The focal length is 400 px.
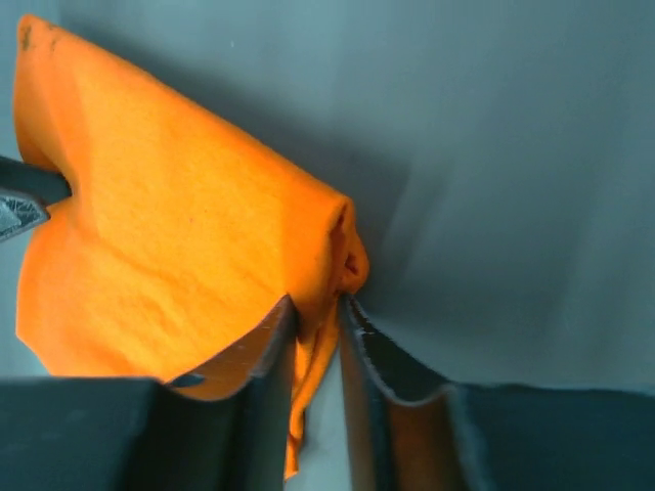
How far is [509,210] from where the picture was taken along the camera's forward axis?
0.370 ft

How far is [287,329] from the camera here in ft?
0.36

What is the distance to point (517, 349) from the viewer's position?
11.8cm

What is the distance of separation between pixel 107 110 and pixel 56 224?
9.2cm

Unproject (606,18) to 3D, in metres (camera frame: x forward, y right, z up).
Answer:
(0.093, 0.066, 0.054)

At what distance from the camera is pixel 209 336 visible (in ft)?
0.57

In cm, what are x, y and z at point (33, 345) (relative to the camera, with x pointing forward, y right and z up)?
(26.3, -19.5, -6.4)

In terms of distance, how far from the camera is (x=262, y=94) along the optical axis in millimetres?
154

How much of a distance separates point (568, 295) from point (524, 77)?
6.0 centimetres

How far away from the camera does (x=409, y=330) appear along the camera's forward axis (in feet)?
0.45

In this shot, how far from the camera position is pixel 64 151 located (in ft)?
0.69

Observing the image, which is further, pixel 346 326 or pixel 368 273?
pixel 368 273

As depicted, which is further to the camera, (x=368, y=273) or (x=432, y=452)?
(x=368, y=273)

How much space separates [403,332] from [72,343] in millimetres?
206

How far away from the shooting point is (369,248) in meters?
0.14

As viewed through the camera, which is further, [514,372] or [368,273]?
[368,273]

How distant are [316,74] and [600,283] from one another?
0.357ft
